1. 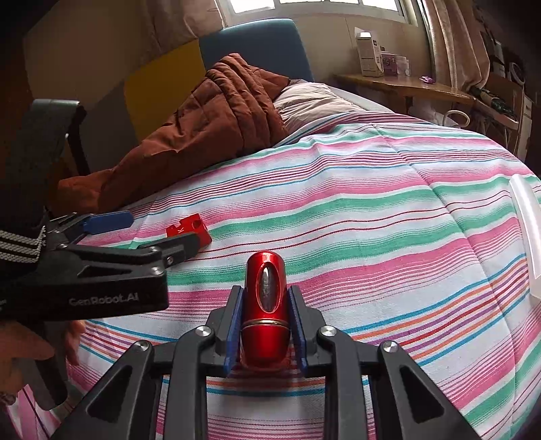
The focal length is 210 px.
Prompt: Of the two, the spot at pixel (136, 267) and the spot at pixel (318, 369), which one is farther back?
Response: the spot at pixel (136, 267)

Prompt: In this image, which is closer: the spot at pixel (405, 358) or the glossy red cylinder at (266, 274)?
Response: the spot at pixel (405, 358)

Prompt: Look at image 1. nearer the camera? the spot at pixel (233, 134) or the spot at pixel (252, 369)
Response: the spot at pixel (252, 369)

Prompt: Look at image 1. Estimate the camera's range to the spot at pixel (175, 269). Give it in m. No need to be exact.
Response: 0.17 metres

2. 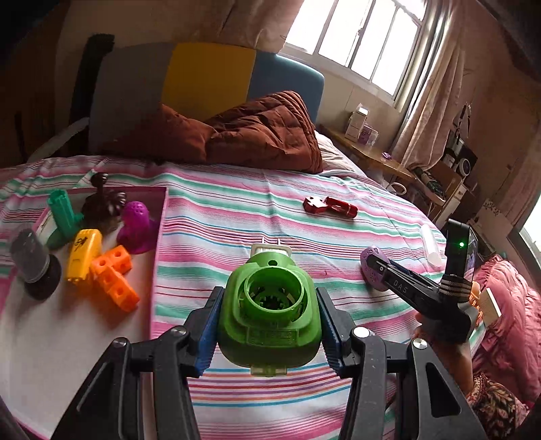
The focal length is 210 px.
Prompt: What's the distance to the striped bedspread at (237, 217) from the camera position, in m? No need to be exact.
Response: 0.30 metres

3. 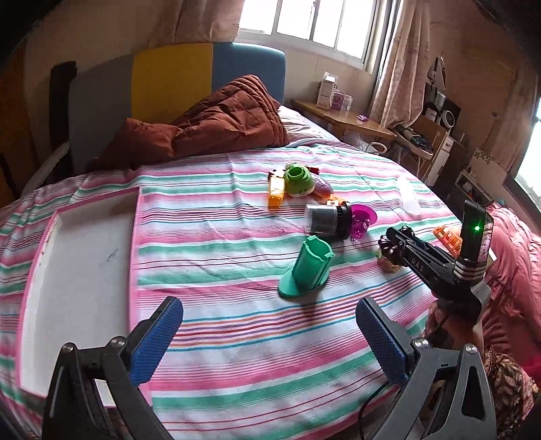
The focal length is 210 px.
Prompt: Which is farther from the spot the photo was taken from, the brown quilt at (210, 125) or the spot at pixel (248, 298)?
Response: the brown quilt at (210, 125)

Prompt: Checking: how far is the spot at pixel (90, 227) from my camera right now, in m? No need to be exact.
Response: 0.24 metres

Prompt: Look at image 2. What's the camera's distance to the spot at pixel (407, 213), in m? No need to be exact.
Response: 0.56 metres

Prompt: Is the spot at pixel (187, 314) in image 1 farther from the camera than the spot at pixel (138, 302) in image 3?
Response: no

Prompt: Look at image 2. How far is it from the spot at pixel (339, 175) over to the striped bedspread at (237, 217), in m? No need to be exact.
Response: 0.40 metres

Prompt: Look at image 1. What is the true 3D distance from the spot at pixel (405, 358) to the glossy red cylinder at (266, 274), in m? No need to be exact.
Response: 0.08 metres

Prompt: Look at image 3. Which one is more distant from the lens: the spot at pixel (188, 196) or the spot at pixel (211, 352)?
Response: the spot at pixel (188, 196)

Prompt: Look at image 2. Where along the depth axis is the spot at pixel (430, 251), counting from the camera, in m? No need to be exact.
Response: 0.39 metres

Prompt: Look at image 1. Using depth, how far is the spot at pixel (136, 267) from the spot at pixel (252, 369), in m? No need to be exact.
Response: 0.08 metres

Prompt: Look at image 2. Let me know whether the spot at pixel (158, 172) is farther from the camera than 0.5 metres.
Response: no

